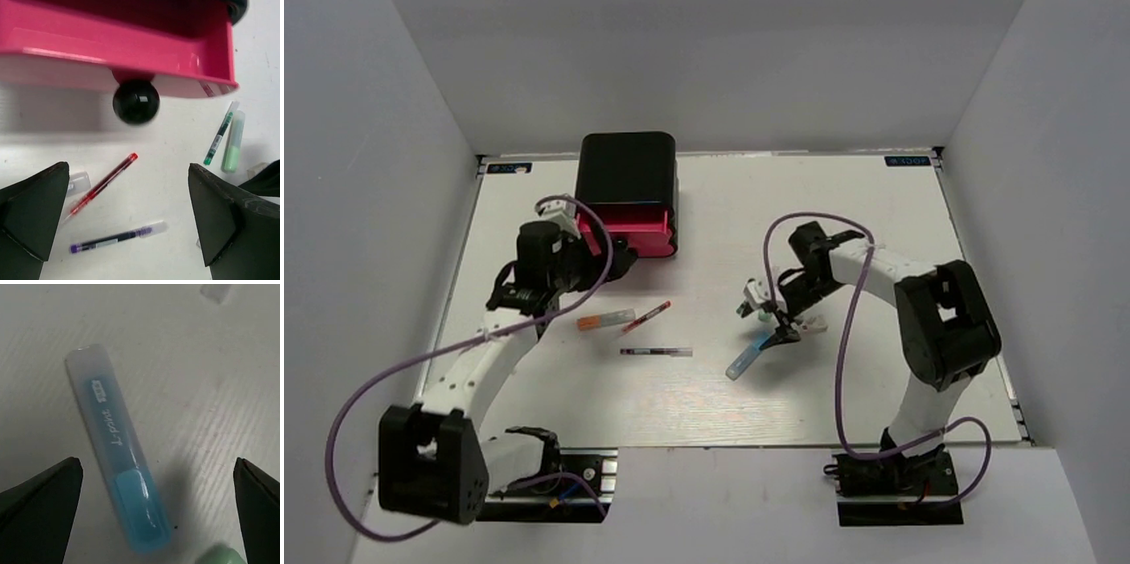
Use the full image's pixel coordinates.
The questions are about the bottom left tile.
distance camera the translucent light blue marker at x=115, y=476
About 7 inches
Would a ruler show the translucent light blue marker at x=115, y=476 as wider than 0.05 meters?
No
